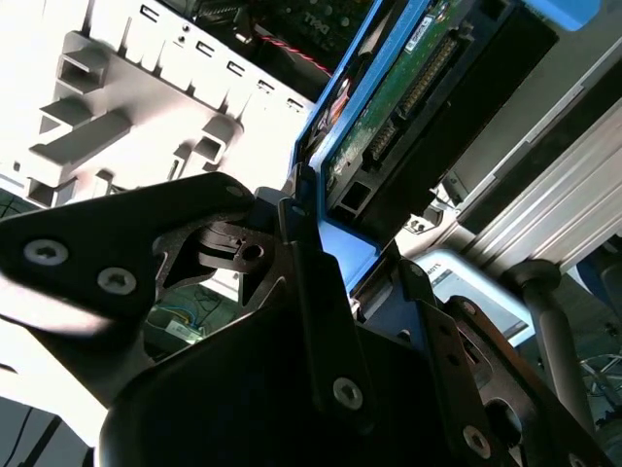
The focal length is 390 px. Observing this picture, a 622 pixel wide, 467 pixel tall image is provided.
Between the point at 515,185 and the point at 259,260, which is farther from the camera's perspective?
the point at 515,185

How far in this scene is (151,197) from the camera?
90 mm

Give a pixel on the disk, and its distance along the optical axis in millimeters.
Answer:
(403,102), 113 millimeters

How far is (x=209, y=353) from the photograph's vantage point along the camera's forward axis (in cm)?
6.9

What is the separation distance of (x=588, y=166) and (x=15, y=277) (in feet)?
1.770

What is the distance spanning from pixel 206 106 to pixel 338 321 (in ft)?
1.320

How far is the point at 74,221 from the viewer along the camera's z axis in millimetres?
74

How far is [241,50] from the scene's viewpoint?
0.829ft

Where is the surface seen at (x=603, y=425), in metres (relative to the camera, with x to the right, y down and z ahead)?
(1.181, 0.780, 1.534)

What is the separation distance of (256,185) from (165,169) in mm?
111

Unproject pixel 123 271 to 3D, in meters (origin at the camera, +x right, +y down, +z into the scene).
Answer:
(-0.034, 0.007, 0.070)

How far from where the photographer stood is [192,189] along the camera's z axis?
0.327 ft

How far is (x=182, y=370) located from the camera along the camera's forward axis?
0.209 feet

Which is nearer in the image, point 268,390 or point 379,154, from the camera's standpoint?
point 268,390

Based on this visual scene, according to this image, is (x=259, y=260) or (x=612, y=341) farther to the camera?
(x=612, y=341)

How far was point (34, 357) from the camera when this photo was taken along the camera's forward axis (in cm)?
6.5

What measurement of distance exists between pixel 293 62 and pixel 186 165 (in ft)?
0.816

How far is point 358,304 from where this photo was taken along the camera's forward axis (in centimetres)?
13.7
